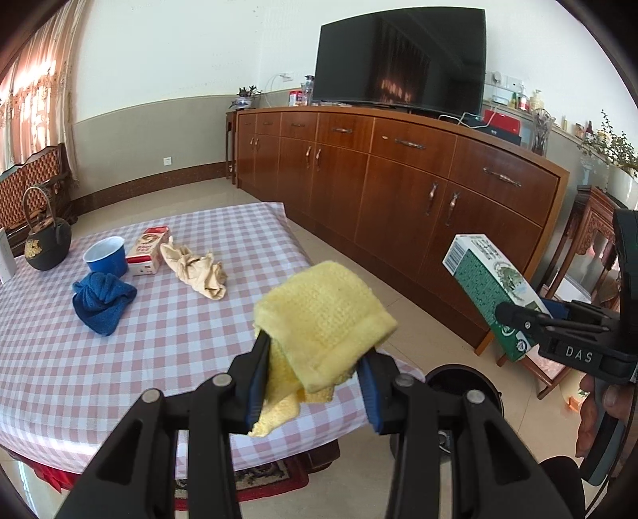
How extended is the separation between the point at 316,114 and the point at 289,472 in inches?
58.01

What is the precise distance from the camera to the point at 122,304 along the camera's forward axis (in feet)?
0.86

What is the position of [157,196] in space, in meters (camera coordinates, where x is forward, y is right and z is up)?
(2.004, -1.544, 0.755)

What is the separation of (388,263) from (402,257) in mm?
90

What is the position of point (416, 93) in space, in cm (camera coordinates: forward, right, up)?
(88.0, 51.4, 87.8)

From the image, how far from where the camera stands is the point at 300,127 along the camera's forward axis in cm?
124.7

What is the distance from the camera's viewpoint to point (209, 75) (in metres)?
1.78

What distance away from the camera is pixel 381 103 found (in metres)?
1.06

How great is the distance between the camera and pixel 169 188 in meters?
2.22

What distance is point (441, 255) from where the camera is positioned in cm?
84.6

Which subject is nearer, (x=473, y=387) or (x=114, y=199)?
(x=473, y=387)

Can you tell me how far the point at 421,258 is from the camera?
36.50 inches

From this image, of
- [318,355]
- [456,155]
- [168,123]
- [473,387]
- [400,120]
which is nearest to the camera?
[318,355]

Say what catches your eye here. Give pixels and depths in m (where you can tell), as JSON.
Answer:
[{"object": "black trash bin", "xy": [463, 383], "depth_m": 0.487}, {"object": "blue cloth", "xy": [102, 302], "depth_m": 0.244}, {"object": "checked table", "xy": [160, 339], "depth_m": 0.237}, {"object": "beige crumpled cloth", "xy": [199, 272], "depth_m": 0.298}, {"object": "blue bowl", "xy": [106, 256]}, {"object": "crumpled yellow cloth", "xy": [323, 319], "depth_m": 0.095}]

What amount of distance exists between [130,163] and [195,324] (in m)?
2.59

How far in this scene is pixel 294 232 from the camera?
4.899 feet

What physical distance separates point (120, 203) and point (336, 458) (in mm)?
2723

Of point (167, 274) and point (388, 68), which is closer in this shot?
point (167, 274)
